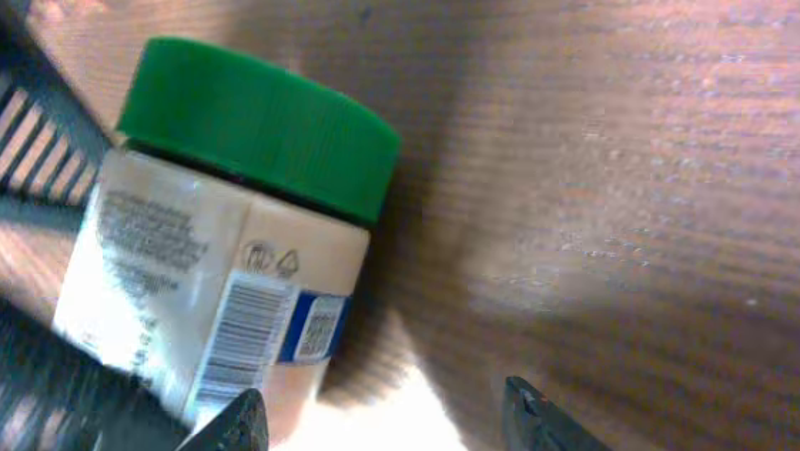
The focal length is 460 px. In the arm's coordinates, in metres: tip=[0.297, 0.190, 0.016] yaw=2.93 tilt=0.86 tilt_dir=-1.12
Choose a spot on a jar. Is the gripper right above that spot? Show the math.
Jar: pixel (231, 213)
Spot straight below the gripper: (434, 412)
Gap right in the image: about -0.014 m
Gap up in the image: about 0.040 m
Image right, in the arm's axes = (cos(yaw), sin(yaw)) = (cos(2.93), sin(2.93)) = (-0.978, 0.210)
Image up, in the arm's axes = (-sin(yaw), cos(yaw)) = (-0.210, -0.978)
Move = gap right * image right + gap up * image up = -0.014 * (-0.978, 0.210) + 0.040 * (-0.210, -0.978) = (0.005, -0.042) m
Goal = tip + move = (0.297, 0.190) + (0.005, -0.042) = (0.302, 0.148) m
Length of the move = sqrt(0.005^2 + (-0.042)^2) = 0.042 m
Lined up (within 0.02 m)? 0.042 >= 0.02, so no
